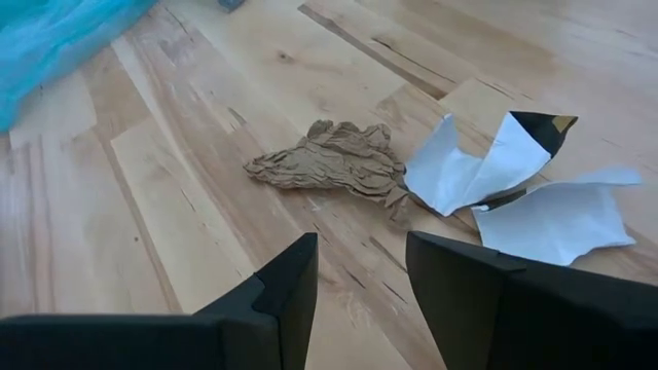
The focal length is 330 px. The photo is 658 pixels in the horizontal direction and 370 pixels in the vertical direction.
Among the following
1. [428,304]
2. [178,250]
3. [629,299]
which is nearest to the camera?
[629,299]

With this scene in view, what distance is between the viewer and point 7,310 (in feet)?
0.752

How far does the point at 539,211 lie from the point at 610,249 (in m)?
0.036

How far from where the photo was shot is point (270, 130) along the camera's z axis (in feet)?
0.872

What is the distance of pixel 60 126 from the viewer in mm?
329

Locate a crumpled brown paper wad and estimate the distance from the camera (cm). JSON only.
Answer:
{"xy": [329, 165], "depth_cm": 23.3}

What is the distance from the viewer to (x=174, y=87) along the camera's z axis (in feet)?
1.059

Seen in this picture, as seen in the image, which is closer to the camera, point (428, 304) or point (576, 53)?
point (428, 304)

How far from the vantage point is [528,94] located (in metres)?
0.229

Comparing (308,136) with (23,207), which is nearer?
(308,136)

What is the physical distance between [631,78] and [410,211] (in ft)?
0.568

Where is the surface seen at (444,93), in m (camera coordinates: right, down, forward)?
(0.084, -0.070, 0.246)

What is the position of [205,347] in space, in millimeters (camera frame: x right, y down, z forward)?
(-14, 17, 35)

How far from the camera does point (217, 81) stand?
12.33 inches

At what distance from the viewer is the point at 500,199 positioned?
19.3 centimetres

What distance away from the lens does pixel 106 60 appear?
1.234ft

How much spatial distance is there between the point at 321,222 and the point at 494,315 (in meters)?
0.158

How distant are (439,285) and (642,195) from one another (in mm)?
173
